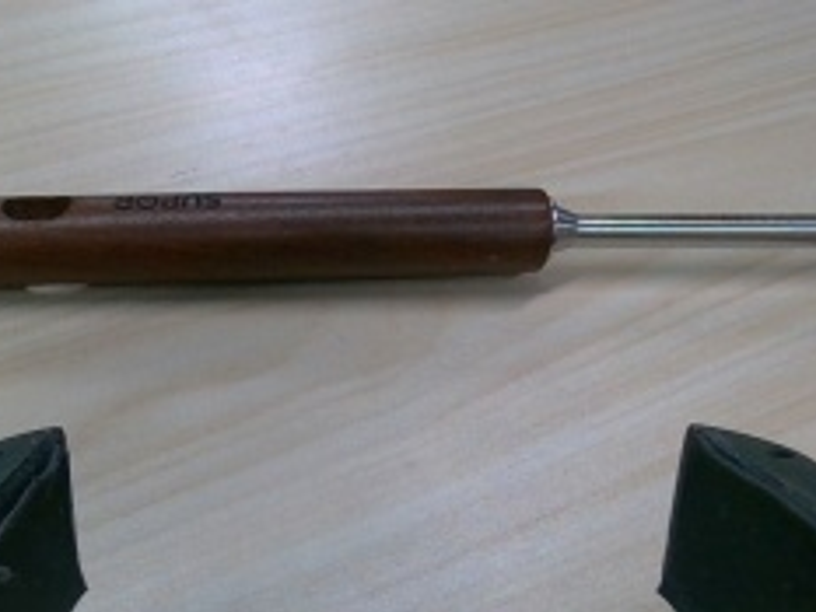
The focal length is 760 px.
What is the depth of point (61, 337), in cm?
16.2
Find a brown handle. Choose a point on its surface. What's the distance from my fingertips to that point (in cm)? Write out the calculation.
Where the fingertips would meet: at (363, 470), depth ≈ 11.4 cm
Brown handle: at (232, 236), depth ≈ 15.5 cm
Forward = object depth - fingertip depth = 15.5 - 11.4 = 4.1 cm
Right of the fingertips ≈ -2.3 cm
Down from the fingertips ≈ -4.5 cm
Total distance = √(forward² + right² + down²) = √(4.1² + (-2.3)² + (-4.5)²) = 6.5 cm
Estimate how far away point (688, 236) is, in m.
0.17
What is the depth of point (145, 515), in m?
0.14
